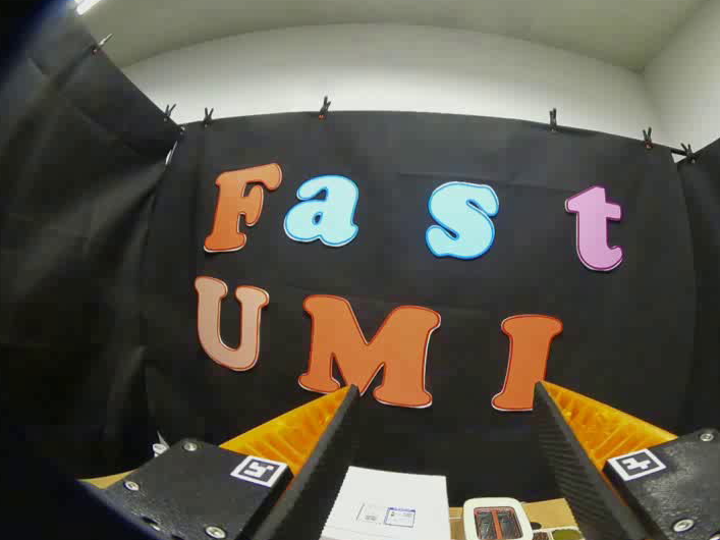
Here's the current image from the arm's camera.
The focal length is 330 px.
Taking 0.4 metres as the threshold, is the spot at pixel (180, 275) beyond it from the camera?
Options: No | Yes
Yes
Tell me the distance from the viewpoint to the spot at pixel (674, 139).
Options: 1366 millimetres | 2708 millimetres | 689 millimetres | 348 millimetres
1366 millimetres
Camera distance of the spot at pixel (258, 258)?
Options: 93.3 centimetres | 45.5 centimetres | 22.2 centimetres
93.3 centimetres
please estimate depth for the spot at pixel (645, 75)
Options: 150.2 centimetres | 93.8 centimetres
150.2 centimetres
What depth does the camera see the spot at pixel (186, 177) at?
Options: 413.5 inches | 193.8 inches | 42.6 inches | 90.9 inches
42.6 inches
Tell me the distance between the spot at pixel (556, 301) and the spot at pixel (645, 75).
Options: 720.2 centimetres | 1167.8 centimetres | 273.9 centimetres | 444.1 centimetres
273.9 centimetres
